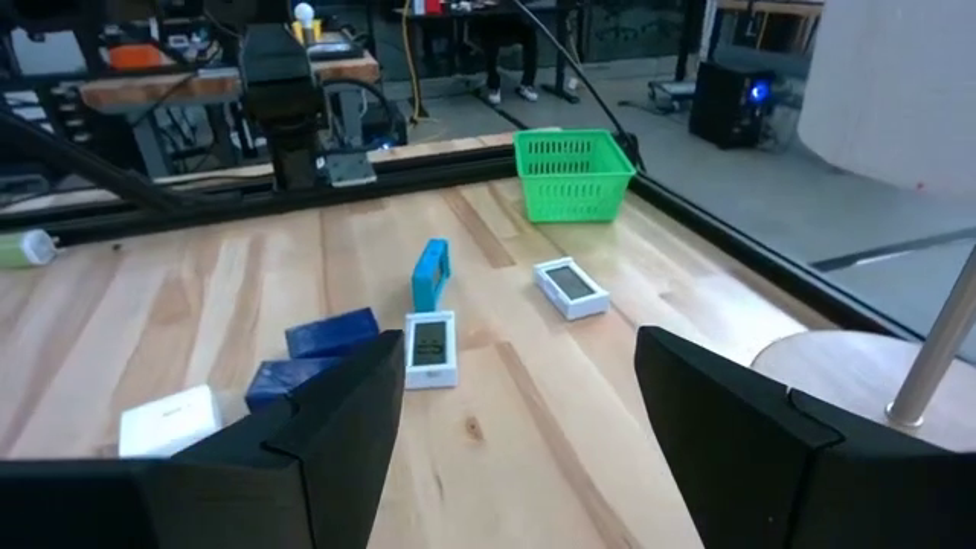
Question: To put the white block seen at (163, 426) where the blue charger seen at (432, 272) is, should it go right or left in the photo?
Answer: Right.

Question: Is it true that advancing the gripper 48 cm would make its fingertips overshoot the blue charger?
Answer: Yes.

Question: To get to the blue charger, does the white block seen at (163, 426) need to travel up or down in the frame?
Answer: Up.

